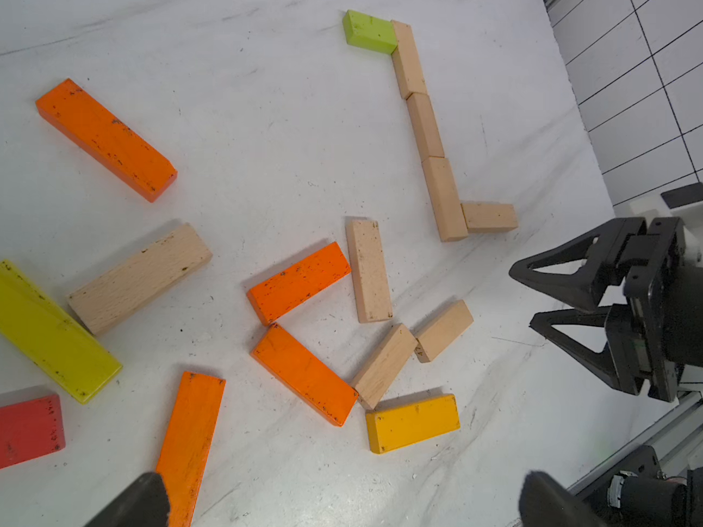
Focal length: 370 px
How far does the arm still need to advance before the fingertips are even with the orange bar near (282,355) (centimetres)?
Answer:
approximately 16.2 cm
Where does the yellow block near (3,296) sit, left or right, with respect to the gripper?
Answer:
left
In the gripper frame, how far must I translate up or down so I'm aligned with the orange block near (68,108) (centimetres)?
Answer:
up by 7.3 cm
Lateral shift needed to align the end effector with the orange bar near (282,355) (centimetres)?
Answer:
left by 3.7 cm
The orange block near (68,108) is on the left or the right of the end effector?
Answer:
left
How far forward is the orange block near (68,108), measured from the fingertips along where the gripper points (centimetres)?
Answer:
approximately 20.9 cm
